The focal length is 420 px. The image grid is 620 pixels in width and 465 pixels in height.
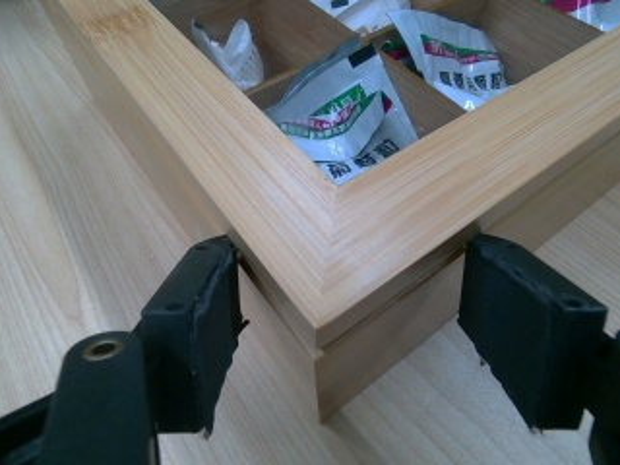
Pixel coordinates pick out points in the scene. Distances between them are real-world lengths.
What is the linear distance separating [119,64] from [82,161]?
0.13 m

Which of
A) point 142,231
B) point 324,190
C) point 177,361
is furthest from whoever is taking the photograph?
point 142,231

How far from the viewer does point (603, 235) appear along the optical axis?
0.19 m

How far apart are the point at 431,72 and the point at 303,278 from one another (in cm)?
10.7

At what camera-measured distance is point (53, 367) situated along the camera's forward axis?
16.4 cm

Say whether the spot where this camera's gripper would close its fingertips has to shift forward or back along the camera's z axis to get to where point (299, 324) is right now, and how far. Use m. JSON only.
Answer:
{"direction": "back", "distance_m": 0.031}

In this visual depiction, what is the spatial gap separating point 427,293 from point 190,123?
0.227 ft

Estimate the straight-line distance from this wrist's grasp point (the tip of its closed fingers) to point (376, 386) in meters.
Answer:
0.07

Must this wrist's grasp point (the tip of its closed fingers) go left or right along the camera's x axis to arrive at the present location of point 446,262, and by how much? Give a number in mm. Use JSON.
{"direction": "right", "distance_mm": 20}

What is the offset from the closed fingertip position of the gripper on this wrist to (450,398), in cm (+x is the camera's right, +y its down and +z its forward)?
(4.1, 5.2, 4.0)

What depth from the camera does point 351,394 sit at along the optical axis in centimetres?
14.6

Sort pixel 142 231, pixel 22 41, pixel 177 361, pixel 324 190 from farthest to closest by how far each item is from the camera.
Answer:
pixel 22 41 > pixel 142 231 > pixel 324 190 > pixel 177 361

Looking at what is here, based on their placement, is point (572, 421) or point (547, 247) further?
point (547, 247)

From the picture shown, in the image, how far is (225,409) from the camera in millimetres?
153

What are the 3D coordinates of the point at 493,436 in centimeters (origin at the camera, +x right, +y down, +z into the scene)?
(6.4, 7.1, 14.5)

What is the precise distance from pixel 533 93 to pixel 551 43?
0.259 feet

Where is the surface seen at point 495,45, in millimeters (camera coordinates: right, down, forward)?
(79, -80, 178)

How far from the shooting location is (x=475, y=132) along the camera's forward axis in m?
0.10

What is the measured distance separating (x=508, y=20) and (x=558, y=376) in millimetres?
154

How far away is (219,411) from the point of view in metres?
0.15

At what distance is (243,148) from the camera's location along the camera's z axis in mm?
95

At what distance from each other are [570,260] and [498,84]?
82 millimetres

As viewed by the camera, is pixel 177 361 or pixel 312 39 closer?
pixel 177 361

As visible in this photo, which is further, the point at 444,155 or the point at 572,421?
the point at 444,155

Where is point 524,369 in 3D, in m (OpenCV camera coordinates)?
(0.039, 0.025, 0.076)

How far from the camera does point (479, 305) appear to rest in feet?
0.29

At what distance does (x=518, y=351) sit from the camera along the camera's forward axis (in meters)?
0.08
